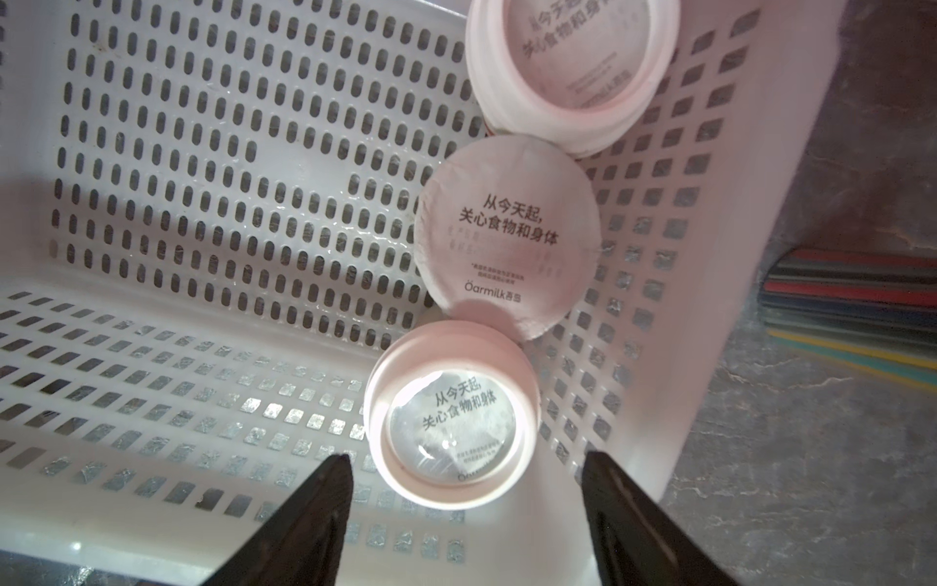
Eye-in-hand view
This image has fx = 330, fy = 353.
(1) What is the full left/right, up/down, forward/back move of the jaws toward the pale perforated plastic basket near (226,141)? Answer in meters. Reply in plain English.
Solution: The move that takes the tool tip to the pale perforated plastic basket near (226,141), in its own frame, is 0.131 m to the left, 0.074 m up and 0.130 m forward.
(2) Estimate the straight-line distance from the gripper tips to the small white-lidded yogurt cup near (450,393). Answer in meters. Reply in plain English.
Solution: The small white-lidded yogurt cup near (450,393) lies roughly 0.046 m from the fingertips.
